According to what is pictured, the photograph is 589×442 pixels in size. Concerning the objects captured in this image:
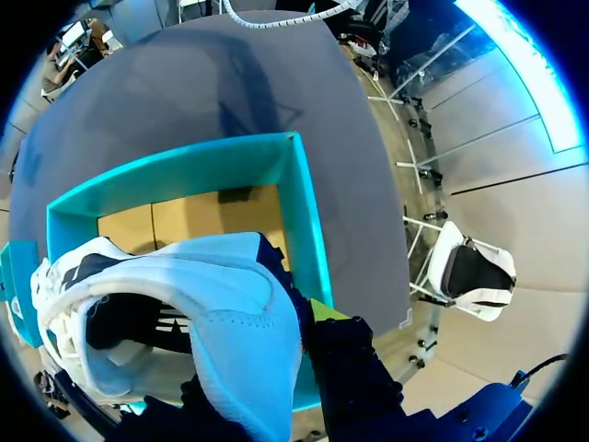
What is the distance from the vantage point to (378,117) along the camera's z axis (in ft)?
4.237

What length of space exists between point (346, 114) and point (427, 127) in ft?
5.379

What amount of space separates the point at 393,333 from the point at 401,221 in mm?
1336

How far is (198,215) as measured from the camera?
27.4cm

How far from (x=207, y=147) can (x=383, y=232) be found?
0.320m

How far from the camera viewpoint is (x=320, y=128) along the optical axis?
1.076 feet

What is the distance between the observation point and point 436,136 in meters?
1.263

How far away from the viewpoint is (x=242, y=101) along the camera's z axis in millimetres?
303

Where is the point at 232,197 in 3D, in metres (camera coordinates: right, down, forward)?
(-0.093, -0.043, 0.287)

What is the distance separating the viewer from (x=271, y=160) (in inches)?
8.27

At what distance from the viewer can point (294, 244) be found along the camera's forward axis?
246 millimetres

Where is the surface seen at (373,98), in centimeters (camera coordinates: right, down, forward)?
(67.8, -106.8, 128.9)

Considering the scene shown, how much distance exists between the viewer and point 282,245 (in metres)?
0.297

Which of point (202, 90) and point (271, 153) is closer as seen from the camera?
point (271, 153)

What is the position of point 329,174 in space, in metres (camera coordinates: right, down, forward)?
(0.064, -0.088, 0.324)

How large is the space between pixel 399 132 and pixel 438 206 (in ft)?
2.388

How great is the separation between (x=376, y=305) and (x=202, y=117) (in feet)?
1.573

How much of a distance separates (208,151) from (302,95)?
275 millimetres

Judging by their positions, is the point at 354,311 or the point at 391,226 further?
the point at 391,226

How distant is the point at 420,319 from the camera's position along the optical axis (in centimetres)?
126.4

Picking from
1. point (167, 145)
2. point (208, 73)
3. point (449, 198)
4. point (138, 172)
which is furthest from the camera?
point (449, 198)

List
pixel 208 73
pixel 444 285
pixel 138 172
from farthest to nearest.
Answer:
1. pixel 444 285
2. pixel 208 73
3. pixel 138 172
